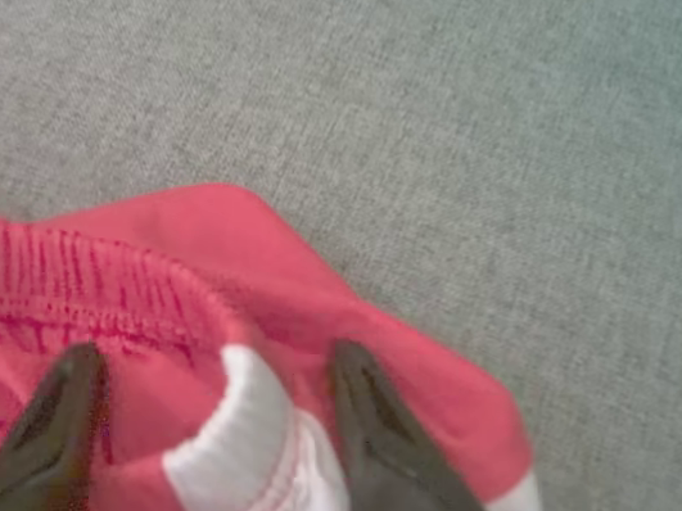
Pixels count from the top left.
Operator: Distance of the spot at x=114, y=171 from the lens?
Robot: approximately 13.6cm
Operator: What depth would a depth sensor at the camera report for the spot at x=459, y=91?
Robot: approximately 15.7cm
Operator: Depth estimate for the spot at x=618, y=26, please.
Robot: approximately 17.3cm
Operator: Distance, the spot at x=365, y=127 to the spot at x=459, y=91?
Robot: approximately 2.4cm
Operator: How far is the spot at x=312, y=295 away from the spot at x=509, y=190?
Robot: approximately 6.2cm
